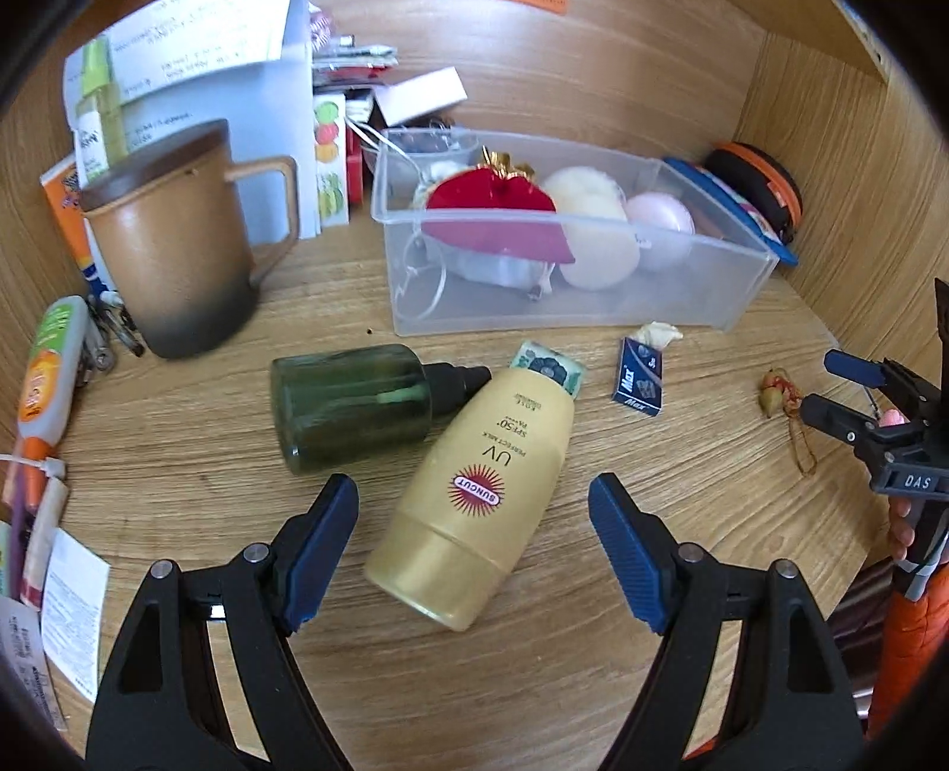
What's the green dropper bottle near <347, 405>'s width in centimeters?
~3.5 centimetres

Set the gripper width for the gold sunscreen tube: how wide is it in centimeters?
~4.5 centimetres

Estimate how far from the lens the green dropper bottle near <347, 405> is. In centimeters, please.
~11.2 centimetres

